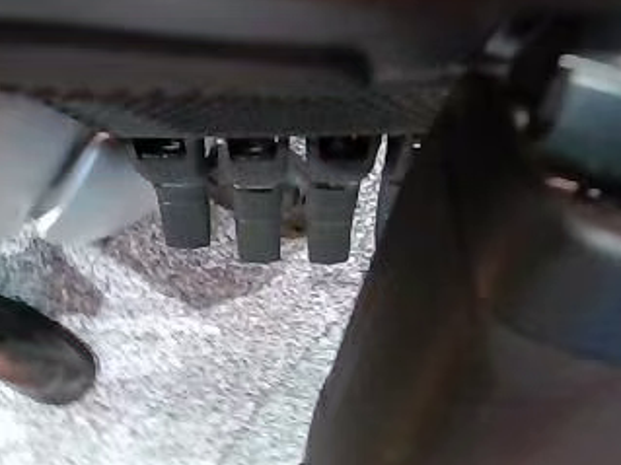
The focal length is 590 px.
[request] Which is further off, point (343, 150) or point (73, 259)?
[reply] point (73, 259)
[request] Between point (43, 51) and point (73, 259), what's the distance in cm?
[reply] 50.1
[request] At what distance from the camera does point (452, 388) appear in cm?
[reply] 5.7
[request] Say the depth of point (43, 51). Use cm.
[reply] 5.6
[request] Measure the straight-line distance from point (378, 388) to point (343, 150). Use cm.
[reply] 6.3
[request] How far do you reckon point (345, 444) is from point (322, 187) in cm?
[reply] 7.9
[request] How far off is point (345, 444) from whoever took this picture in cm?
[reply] 7.2
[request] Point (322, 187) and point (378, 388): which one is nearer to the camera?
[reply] point (378, 388)
